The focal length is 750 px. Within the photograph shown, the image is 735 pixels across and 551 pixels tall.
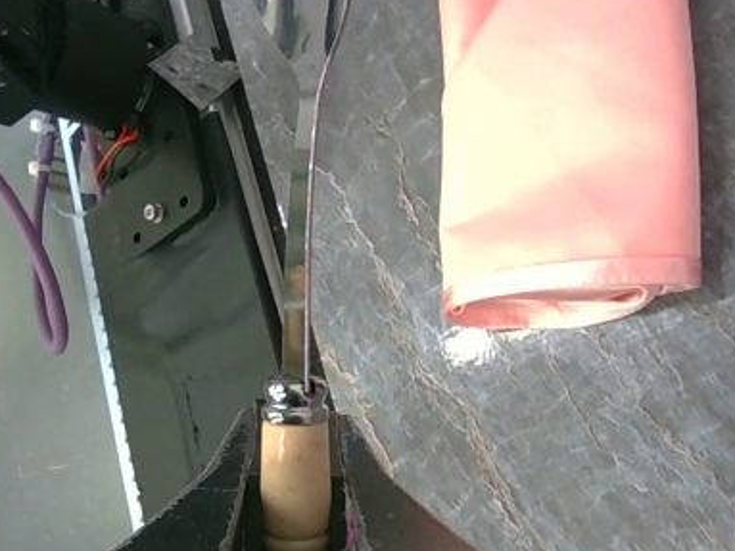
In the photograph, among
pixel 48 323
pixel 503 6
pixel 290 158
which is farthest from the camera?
pixel 48 323

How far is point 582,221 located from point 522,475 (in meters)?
0.093

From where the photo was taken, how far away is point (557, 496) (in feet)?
0.858

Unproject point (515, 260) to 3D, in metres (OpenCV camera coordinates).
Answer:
(0.047, -0.005, 0.247)

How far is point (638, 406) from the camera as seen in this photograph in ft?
0.821

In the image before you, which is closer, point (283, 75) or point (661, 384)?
point (661, 384)

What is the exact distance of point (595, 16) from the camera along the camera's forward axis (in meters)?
0.253

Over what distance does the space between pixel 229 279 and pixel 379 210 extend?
9.1cm

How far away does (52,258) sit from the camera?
0.465 metres

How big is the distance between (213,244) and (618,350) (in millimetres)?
205

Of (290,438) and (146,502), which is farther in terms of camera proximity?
(146,502)

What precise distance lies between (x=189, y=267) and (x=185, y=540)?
31.1 centimetres

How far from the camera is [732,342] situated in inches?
9.32

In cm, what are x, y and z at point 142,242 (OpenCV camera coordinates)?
(-12.1, -1.7, 39.7)

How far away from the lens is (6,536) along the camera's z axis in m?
0.463

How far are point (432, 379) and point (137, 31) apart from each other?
0.795 feet

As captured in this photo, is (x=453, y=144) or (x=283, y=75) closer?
(x=453, y=144)

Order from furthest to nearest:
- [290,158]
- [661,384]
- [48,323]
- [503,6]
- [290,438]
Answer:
[48,323]
[290,158]
[503,6]
[661,384]
[290,438]

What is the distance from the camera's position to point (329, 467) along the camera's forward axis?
11.2cm

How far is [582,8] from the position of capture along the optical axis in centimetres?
25.5

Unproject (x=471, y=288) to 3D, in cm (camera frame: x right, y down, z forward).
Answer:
(3.4, 0.5, 25.2)

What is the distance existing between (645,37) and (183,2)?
26.4 centimetres

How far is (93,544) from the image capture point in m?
0.408
